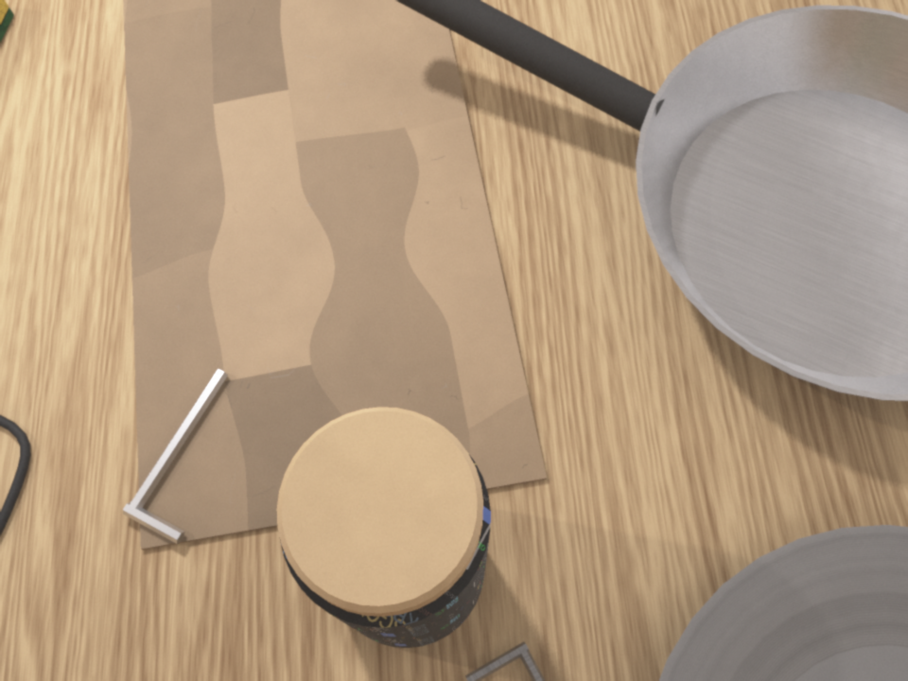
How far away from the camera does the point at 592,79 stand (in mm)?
473

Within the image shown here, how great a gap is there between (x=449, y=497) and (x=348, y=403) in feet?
0.587

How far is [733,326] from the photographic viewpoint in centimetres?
46.5

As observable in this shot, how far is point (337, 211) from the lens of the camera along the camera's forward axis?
1.632 feet

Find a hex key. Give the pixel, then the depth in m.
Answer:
(165, 461), 0.436 m

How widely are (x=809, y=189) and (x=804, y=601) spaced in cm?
23.3

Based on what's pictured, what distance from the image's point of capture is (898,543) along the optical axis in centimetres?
40.4

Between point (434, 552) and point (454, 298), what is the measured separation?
8.61 inches

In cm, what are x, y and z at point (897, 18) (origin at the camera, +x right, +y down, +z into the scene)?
(25.3, -18.4, 49.3)

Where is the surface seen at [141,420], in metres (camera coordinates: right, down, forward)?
(-0.163, 0.042, 0.451)

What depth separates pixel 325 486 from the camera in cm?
28.5

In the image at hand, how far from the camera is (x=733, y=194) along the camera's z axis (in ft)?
1.629

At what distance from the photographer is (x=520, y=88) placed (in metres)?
0.533

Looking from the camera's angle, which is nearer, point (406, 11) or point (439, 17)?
point (439, 17)

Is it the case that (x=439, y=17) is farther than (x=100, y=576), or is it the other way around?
(x=439, y=17)

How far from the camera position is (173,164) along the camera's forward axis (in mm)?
512

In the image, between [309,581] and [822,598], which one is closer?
[309,581]

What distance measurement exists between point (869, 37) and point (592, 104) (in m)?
0.171
